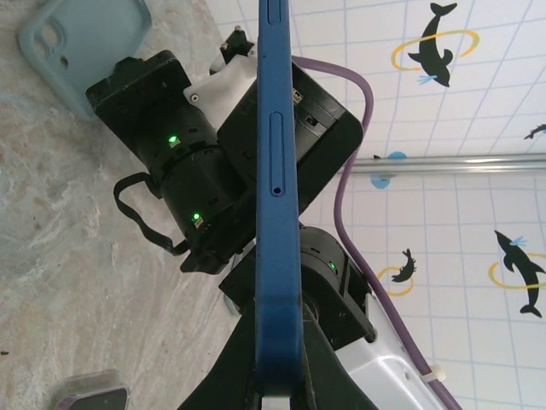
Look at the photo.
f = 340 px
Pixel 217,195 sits 0.192 meters from the camera.
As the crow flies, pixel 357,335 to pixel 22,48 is 0.275 meters.
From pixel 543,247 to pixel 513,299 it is 0.137 meters.
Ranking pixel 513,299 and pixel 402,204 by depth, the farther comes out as pixel 402,204.
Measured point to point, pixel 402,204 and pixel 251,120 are 0.734 meters apart.
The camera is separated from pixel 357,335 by 0.186 meters.
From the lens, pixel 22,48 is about 0.215 meters away.
